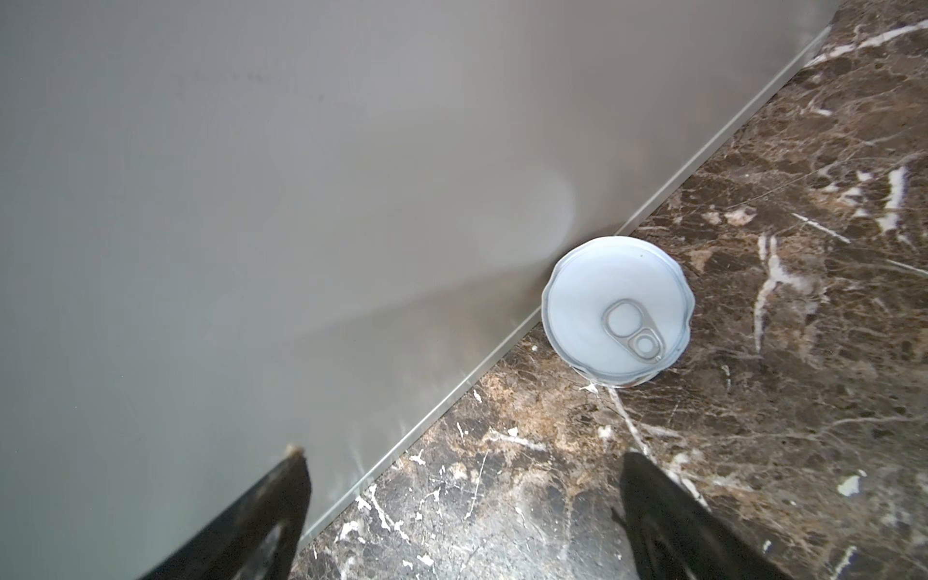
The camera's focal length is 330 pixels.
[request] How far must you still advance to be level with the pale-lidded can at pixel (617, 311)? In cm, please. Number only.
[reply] 8.7
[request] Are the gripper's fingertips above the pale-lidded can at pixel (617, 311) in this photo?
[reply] no
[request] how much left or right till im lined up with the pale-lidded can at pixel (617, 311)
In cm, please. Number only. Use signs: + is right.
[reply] 8.4
